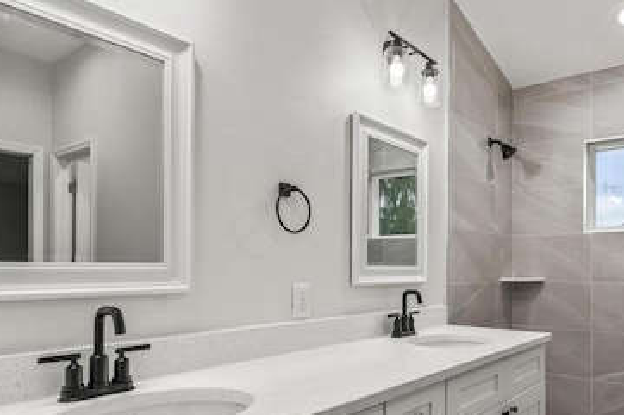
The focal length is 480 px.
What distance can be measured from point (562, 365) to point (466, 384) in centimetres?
169

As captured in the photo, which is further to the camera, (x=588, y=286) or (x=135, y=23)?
(x=588, y=286)

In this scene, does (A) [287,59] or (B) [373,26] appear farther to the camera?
(B) [373,26]

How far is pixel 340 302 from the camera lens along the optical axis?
73.1 inches

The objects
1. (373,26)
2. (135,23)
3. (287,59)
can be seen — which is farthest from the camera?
(373,26)

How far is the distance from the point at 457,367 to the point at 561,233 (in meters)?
1.84

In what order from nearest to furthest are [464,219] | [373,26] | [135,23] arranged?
[135,23] → [373,26] → [464,219]

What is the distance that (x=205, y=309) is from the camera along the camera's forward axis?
56.8 inches

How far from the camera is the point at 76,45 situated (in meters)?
1.31

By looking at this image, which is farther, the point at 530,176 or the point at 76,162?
the point at 530,176

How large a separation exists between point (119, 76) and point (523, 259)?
98.1 inches

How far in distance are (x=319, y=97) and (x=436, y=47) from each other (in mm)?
968

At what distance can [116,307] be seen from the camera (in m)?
1.22

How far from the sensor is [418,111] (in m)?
2.34

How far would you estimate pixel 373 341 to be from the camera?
1.86m

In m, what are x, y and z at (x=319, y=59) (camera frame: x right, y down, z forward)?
(0.05, -0.53, 1.89)

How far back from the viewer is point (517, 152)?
10.0 feet

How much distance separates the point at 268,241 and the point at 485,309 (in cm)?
162

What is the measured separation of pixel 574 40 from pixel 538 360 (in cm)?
181

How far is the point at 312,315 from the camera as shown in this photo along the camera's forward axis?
1.74 metres

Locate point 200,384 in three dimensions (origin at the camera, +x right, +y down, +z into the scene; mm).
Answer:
(-264, 438, 1210)

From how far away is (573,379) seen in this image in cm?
262

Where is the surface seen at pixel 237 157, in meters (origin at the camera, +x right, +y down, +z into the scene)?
(-0.21, -0.14, 1.57)
